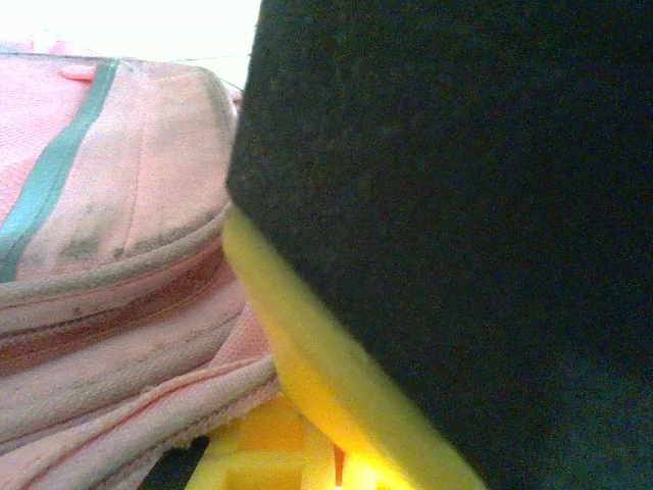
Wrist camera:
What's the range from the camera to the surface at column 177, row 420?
Estimated at 70 millimeters.
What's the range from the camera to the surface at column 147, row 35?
Estimated at 479 millimeters.
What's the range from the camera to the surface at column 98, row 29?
Estimated at 460 millimeters.
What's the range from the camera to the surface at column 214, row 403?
Estimated at 72 millimeters.
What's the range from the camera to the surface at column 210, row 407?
Estimated at 72 millimeters.
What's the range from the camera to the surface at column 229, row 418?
Estimated at 69 millimeters.
